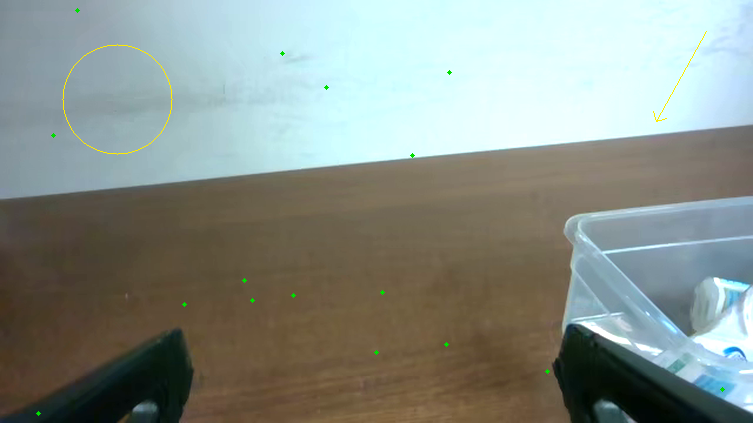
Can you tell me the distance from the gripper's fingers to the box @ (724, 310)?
0.288 m.
